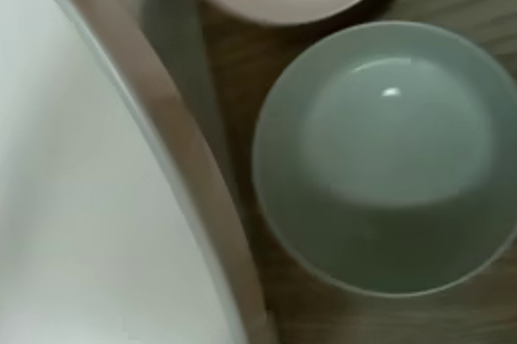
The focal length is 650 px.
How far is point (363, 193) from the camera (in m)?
0.333
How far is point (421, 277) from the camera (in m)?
0.323
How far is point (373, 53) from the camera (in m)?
0.325
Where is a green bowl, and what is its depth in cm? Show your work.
Position in the image: (397, 135)
Opposite edges: (395, 23), (395, 295)
Span in the image = 295 - 23 = 272 px
Physical span ≈ 13.6 cm
Distance from the camera = focal length * physical span / span in the image = 650 * 13.6 / 272 = 32.5 cm
